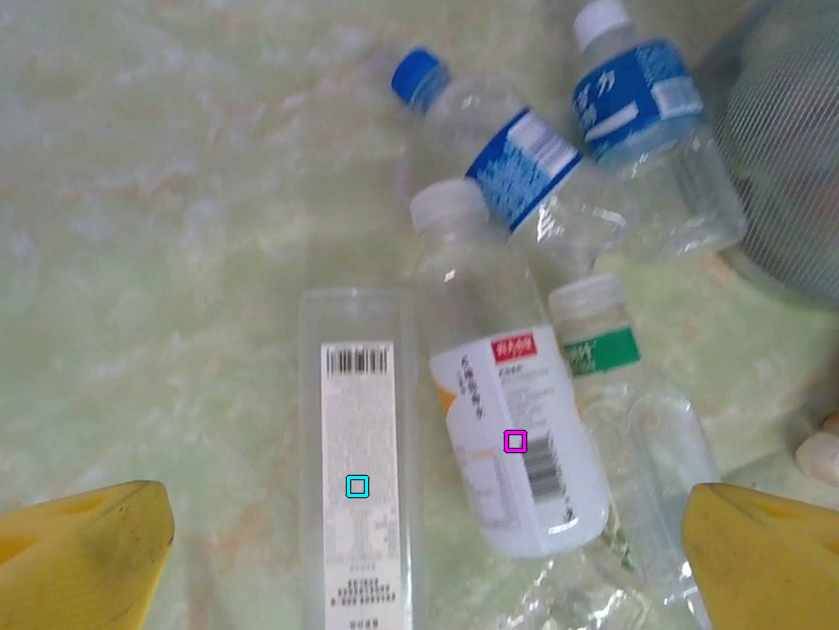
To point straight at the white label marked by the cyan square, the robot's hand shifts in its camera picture down.
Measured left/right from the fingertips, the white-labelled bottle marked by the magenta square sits 0.040 m right.
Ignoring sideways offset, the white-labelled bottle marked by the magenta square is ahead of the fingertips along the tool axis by 0.105 m.
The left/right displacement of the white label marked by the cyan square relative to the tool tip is 0.030 m left.
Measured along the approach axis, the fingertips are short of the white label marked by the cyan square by 0.091 m.
